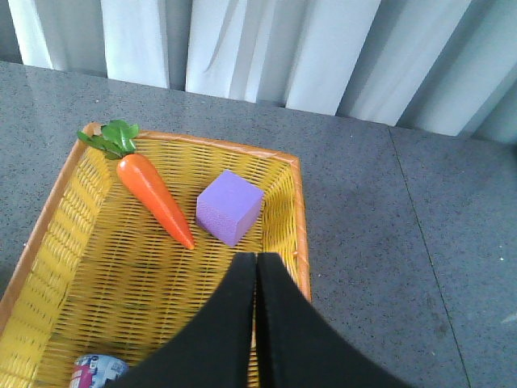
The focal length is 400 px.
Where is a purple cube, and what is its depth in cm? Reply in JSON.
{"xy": [229, 204], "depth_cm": 47.5}
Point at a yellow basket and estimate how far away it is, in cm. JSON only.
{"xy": [102, 283], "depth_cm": 44.6}
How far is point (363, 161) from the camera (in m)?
0.680
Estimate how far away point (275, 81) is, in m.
0.704
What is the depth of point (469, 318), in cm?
52.5
